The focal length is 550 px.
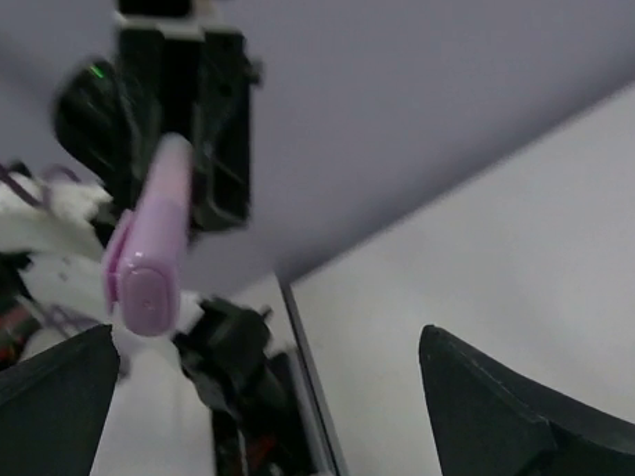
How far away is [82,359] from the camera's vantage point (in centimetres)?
12.1

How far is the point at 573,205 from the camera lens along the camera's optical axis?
631 millimetres

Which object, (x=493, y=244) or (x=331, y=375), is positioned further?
(x=493, y=244)

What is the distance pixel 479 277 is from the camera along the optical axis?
0.609 metres

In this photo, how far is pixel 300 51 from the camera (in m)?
0.725

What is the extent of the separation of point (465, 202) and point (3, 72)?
611 millimetres

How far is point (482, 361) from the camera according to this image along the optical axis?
114mm

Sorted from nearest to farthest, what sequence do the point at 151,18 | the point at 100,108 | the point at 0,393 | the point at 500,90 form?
the point at 0,393 < the point at 151,18 < the point at 100,108 < the point at 500,90

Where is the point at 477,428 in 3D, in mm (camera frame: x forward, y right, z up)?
(103, 31, -36)

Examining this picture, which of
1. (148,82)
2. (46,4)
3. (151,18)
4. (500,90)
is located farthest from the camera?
(500,90)

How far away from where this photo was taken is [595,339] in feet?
1.536

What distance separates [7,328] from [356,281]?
85.1 centimetres

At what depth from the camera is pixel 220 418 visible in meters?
0.624

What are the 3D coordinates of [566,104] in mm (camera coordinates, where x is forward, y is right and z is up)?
(840, 371, 198)

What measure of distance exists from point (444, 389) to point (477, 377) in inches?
0.88

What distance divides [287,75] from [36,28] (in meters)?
0.310

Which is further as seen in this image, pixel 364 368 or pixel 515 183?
pixel 515 183

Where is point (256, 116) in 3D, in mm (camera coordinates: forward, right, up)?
(748, -84, 164)

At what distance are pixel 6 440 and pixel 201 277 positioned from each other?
2.435 feet

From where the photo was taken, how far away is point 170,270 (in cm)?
12.7

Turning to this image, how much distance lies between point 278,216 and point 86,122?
0.480 m

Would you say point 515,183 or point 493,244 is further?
point 515,183

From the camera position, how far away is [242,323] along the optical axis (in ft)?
1.683
